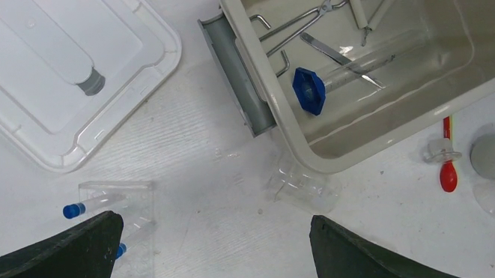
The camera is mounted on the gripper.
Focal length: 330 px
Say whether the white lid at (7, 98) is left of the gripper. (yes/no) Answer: yes
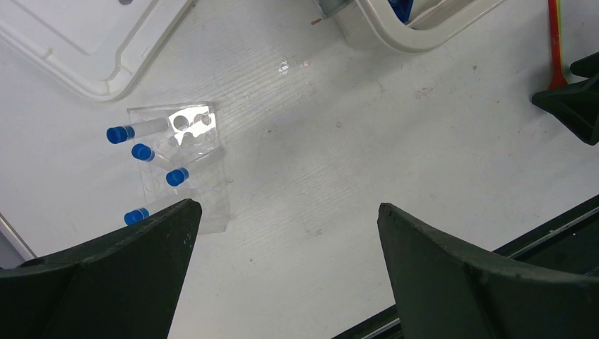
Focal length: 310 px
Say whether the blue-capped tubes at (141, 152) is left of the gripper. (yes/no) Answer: yes
